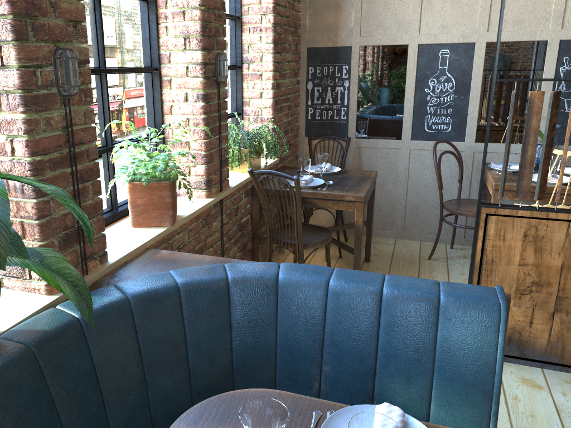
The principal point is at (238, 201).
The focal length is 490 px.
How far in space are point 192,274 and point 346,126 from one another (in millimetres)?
2946

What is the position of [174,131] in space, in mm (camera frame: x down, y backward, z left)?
(-368, -2602, 343)

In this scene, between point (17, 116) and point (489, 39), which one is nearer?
point (17, 116)

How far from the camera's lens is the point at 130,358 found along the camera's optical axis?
4.95ft

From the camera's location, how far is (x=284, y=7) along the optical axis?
145 inches

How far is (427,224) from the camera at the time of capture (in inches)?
167

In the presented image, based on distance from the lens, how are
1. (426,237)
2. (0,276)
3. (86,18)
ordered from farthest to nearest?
(426,237) → (86,18) → (0,276)

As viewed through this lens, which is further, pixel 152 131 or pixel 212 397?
pixel 152 131

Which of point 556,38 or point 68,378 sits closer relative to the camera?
point 68,378

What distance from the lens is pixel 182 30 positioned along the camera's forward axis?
244 centimetres

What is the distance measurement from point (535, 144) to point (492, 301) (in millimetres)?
1148

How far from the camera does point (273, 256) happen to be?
394cm

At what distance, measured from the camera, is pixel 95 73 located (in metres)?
2.06

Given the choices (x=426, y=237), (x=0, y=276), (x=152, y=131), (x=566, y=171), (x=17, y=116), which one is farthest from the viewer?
(x=426, y=237)

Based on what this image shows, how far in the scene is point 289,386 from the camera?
166 cm

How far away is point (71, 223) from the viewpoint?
5.27 ft

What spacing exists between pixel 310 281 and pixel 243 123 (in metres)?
2.28

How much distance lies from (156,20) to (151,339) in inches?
64.1

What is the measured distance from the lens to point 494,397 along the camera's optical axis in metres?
1.44

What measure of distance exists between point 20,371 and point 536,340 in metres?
2.41

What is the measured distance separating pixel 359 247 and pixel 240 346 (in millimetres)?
1665

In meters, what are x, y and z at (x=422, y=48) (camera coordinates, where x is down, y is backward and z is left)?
(-1.22, -3.90, -1.45)

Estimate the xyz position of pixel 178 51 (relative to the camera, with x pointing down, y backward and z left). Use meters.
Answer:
(-0.76, -2.49, 0.31)
